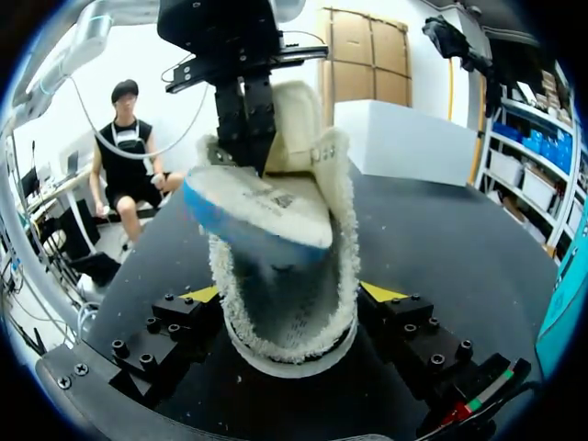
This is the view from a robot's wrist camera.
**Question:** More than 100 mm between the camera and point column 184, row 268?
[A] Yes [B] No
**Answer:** [A]

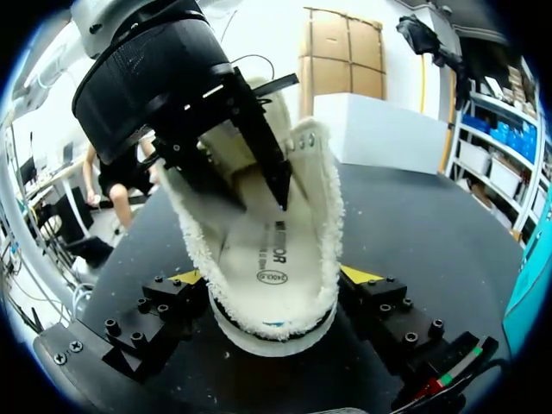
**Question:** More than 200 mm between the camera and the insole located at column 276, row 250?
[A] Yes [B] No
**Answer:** [B]

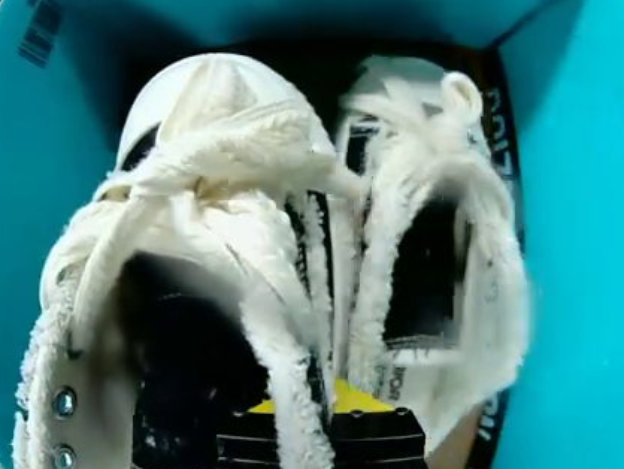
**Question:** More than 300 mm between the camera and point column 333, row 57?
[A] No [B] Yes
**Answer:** [A]

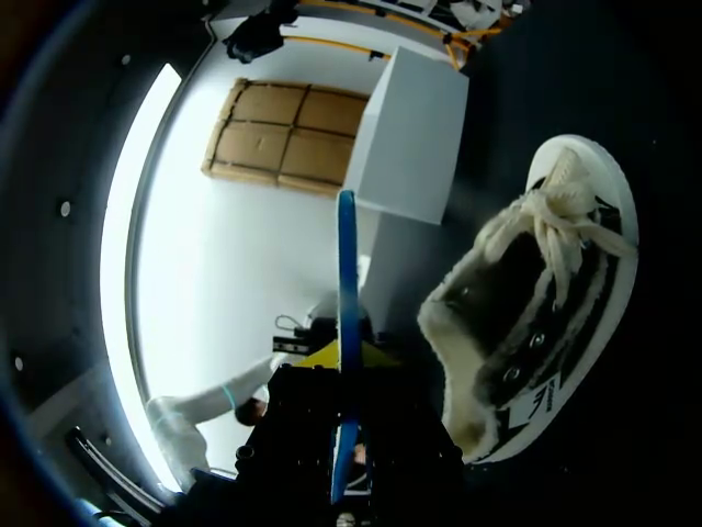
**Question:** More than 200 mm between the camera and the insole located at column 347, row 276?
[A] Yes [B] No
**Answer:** [B]

